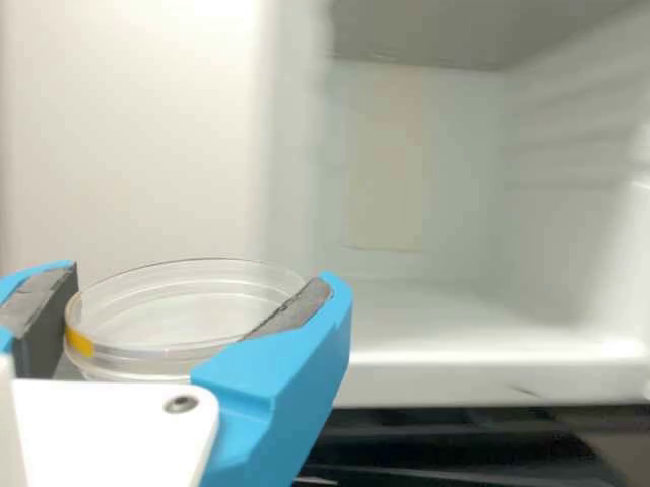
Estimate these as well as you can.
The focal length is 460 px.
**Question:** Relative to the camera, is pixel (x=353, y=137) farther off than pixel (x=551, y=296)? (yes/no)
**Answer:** Yes.

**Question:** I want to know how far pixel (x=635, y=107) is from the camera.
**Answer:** 354 millimetres.

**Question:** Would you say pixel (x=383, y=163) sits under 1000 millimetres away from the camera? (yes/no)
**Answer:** Yes.

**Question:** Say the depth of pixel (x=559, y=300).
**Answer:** 430 millimetres.

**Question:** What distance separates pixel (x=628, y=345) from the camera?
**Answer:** 351 millimetres.

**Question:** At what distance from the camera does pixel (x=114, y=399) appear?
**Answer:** 67 millimetres.

